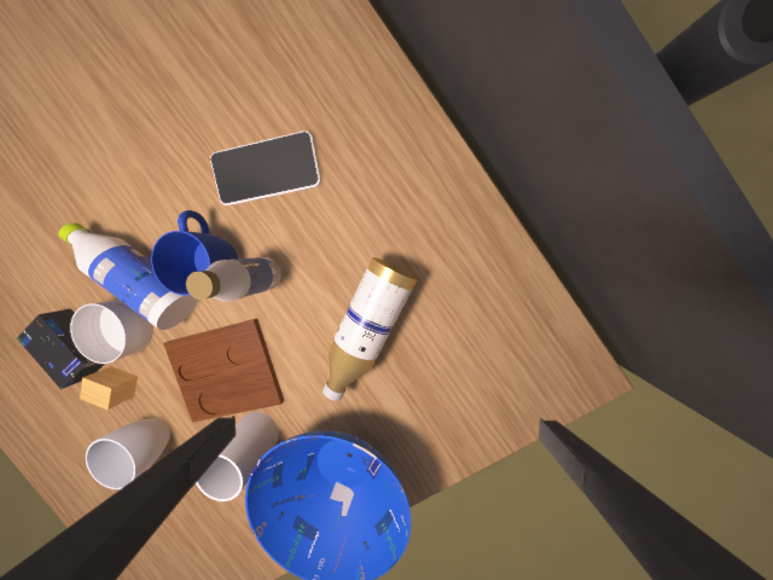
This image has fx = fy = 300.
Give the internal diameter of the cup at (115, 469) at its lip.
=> Roughly 0.08 m
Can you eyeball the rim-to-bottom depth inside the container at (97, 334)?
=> Roughly 0.04 m
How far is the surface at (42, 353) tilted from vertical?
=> Roughly 90 deg
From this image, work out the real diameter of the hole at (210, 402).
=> Roughly 0.04 m
